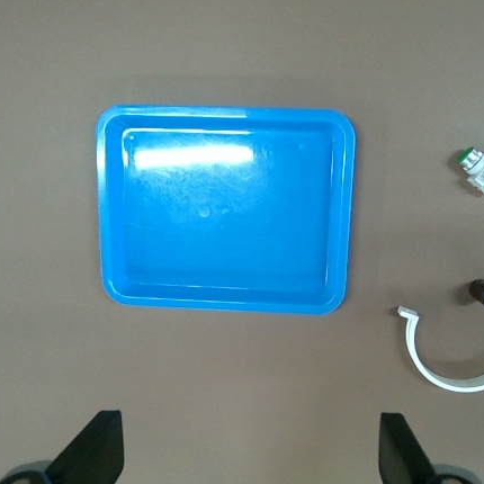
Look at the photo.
<question>camera to the capacitor near (483, 290) distance pls</question>
<answer>56.3 centimeters</answer>
<question>Is the blue tray near (225, 203)'s width bigger than 50 centimeters?</question>
<answer>nope</answer>
<question>Checking: how far is the blue tray near (225, 203) from my camera right now?</question>
<answer>59.3 centimeters</answer>
